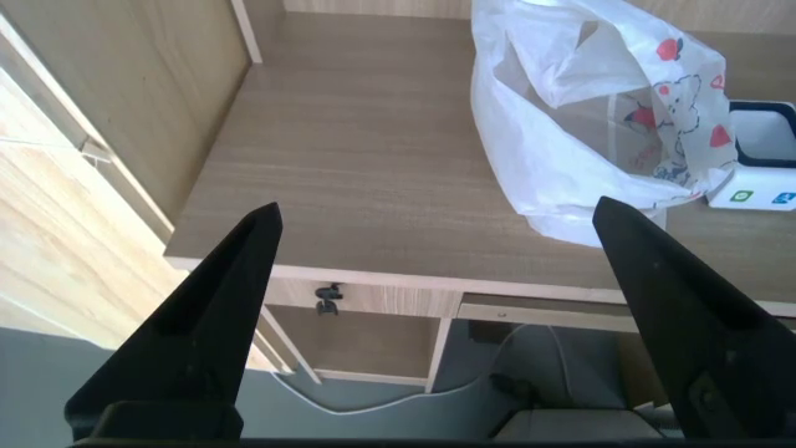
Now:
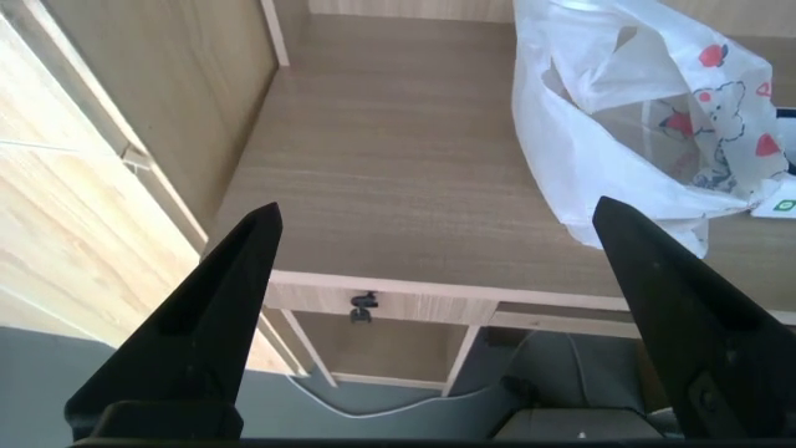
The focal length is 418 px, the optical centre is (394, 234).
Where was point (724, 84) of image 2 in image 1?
[682, 77]
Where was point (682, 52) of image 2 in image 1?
[639, 46]
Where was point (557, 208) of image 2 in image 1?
[514, 200]
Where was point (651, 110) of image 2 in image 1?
[616, 104]
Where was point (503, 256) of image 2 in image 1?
[463, 247]
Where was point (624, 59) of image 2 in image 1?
[587, 53]
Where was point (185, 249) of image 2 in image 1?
[154, 243]
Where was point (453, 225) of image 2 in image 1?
[415, 218]
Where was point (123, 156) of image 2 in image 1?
[82, 148]
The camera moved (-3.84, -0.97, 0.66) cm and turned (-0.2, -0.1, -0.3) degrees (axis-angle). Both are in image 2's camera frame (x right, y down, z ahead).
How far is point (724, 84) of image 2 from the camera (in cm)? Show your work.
In image 1: (682, 77)
Lens distortion: small
With the camera's turn undone = (682, 77) rotated by (0.2, 0.1, 0.3) degrees = (684, 77)
Parallax in x = 684 - 724 = -40 px
Pixels from centre = 684 - 394 = 290 px
Depth = (focal length · move right - pixels from centre · move ahead) / parallax = (418 · (-3.84) - 290 · 0.66) / (-40) = (-1605.12 - 191.4) / (-40) = -1796.52 / (-40) = 44.9 cm
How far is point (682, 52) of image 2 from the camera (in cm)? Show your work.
In image 1: (639, 46)
Lens distortion: small
With the camera's turn undone = (639, 46) rotated by (0.2, 0.1, 0.3) degrees = (641, 45)
Parallax in x = 641 - 682 = -41 px
Pixels from centre = 641 - 394 = 247 px
Depth = (focal length · move right - pixels from centre · move ahead) / parallax = (418 · (-3.84) - 247 · 0.66) / (-41) = (-1605.12 - 163.02) / (-41) = -1768.14 / (-41) = 43.1 cm
